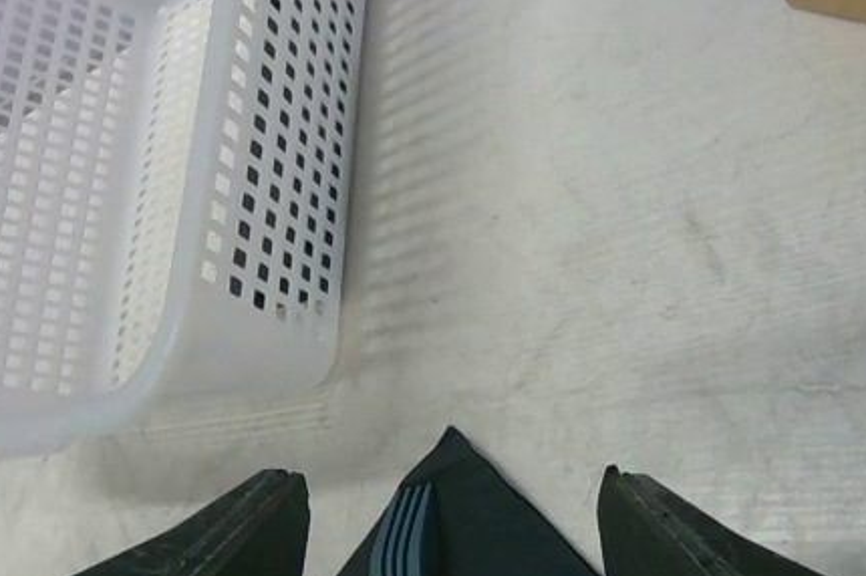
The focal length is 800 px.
[request] Can you tell how far the white perforated basket at pixel (127, 198) is from the camera?
[reply] 47.6 centimetres
[request] Is the white perforated basket at pixel (127, 198) to the gripper's left or to its right?
[reply] left
